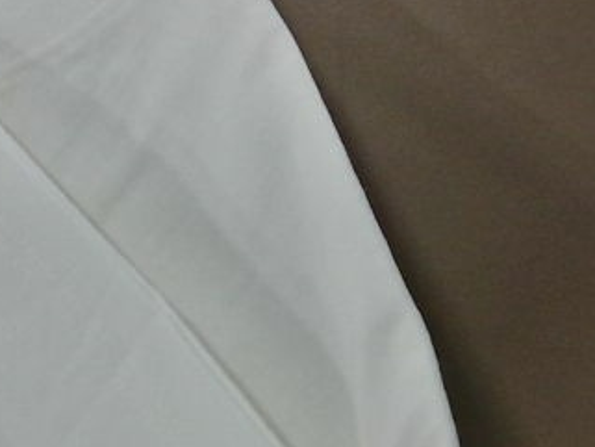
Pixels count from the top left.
i need the depth for the spot at <162, 253>
I need it in cm. Tell me briefly.

About 22.4 centimeters from the camera.

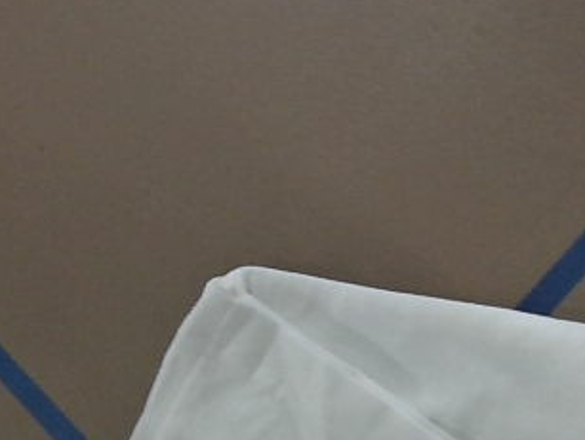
i need the depth for the spot at <107, 294>
I need it in cm. Tell me briefly.

About 34.4 centimeters from the camera.

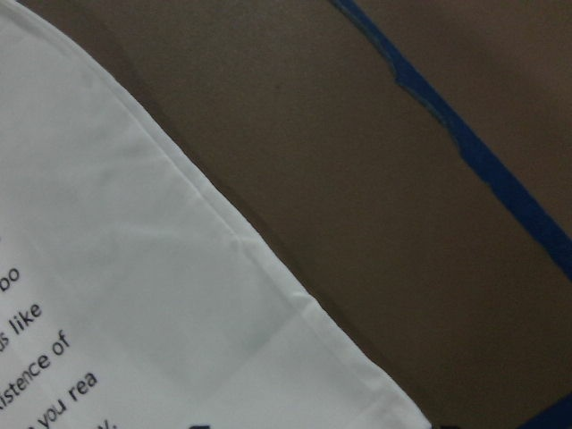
i need the depth for the spot at <439, 156>
I need it in cm. Tell me briefly.

About 17.1 centimeters from the camera.

